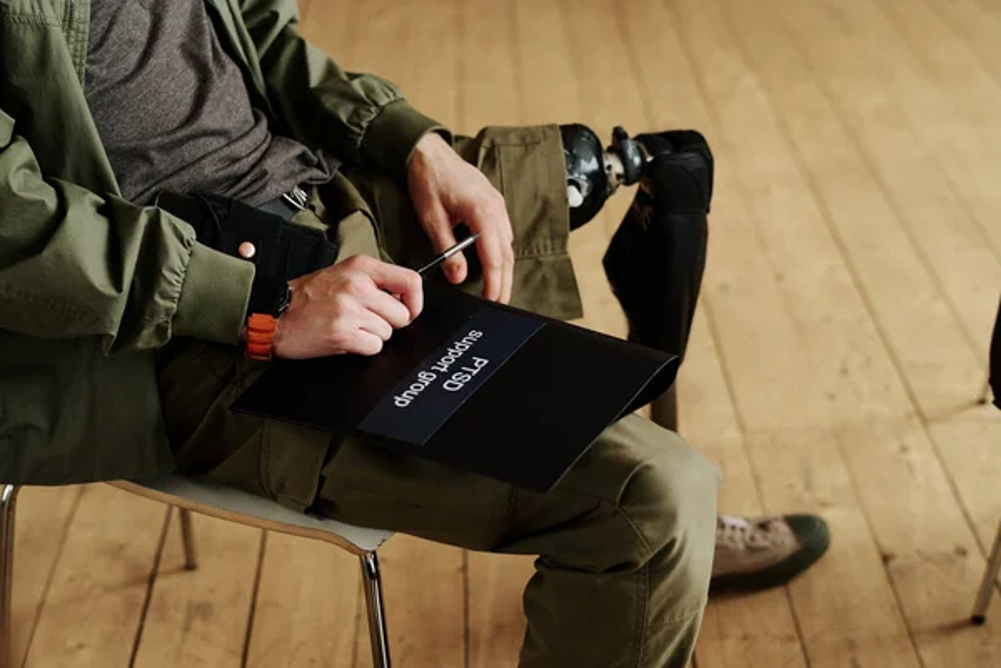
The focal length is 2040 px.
| the orange watch - width | 0.02 m |
| the black folder measured length | 0.32 m |
| the black folder distance to camera | 1.47 m |
